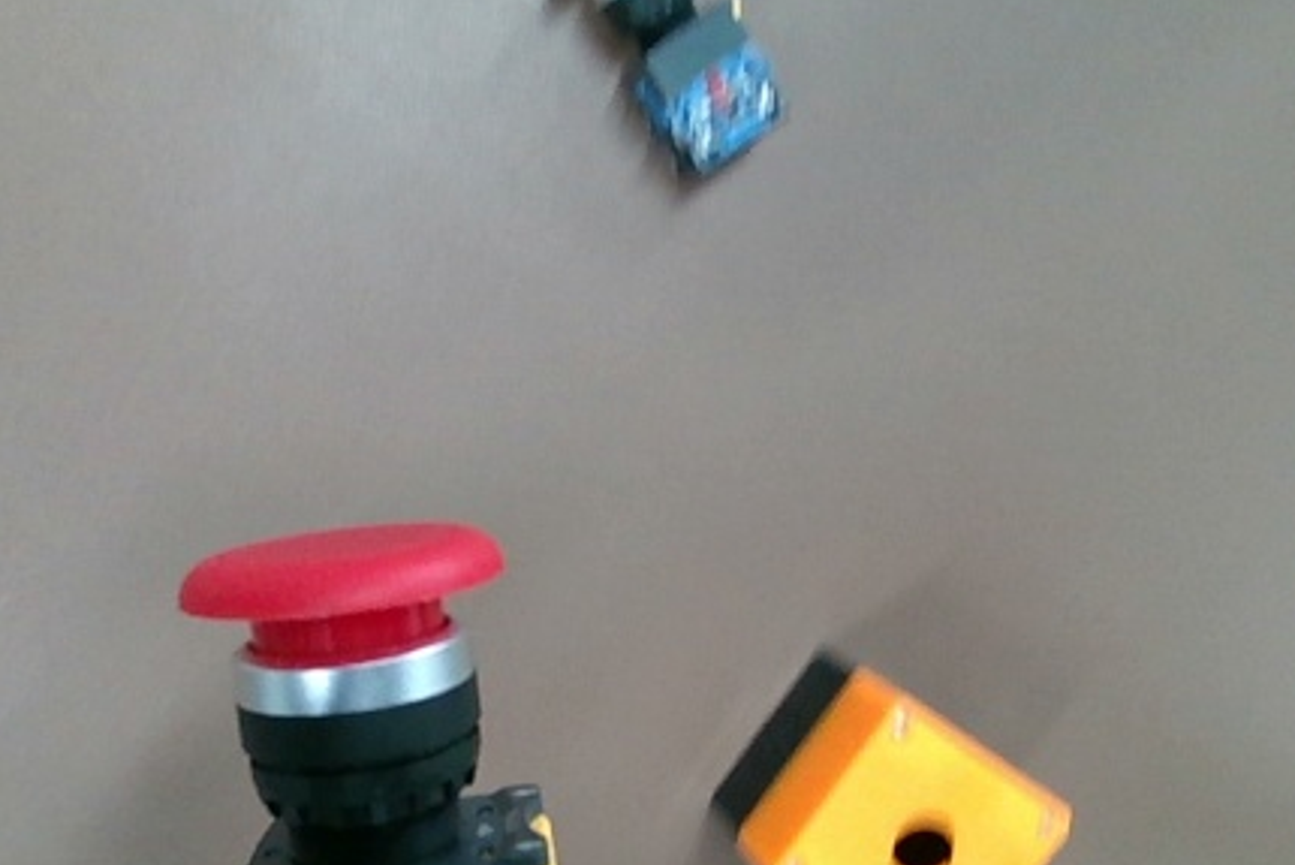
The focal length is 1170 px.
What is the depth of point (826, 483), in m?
0.413
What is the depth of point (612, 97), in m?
0.380
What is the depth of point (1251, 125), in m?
0.405
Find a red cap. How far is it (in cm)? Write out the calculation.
Pixel: (347, 595)
Opposite edges: (196, 615), (491, 578)
Apparent size = sqrt((491 - 196)**2 + (615 - 578)**2) = 297 px
Real size ~ 3.7 cm
Depth = focal length * real size / apparent size = 1170 * 3.7 / 297 = 14.6 cm
